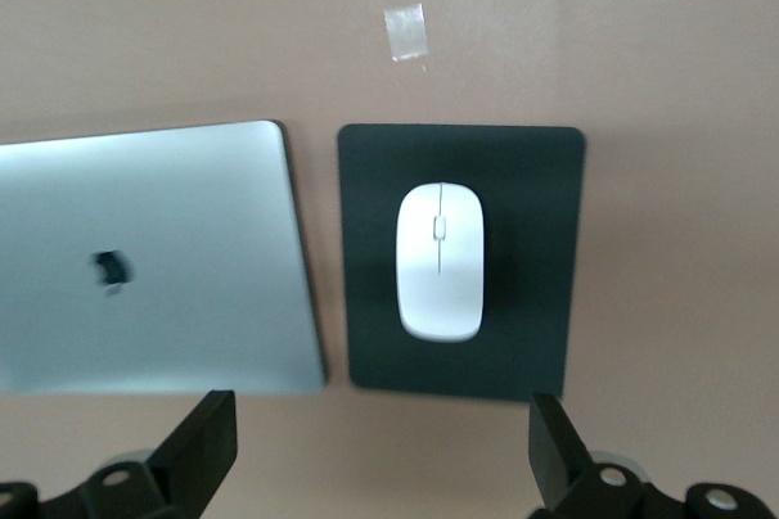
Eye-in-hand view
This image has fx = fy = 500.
- Which way and how far, horizontally and vertically, to line the fingers up with the closed silver laptop?
1: 15.2 centimetres to the left, then 3.0 centimetres up 2: 15.2 centimetres to the right, then 3.0 centimetres up 3: 15.2 centimetres to the right, then 3.0 centimetres down 4: 15.2 centimetres to the left, then 3.0 centimetres down
- 1
- How far in front of the end effector tip, along its axis, is the closed silver laptop?
1: 13.7 centimetres 2: 29.4 centimetres 3: 9.3 centimetres 4: 20.1 centimetres
- 4
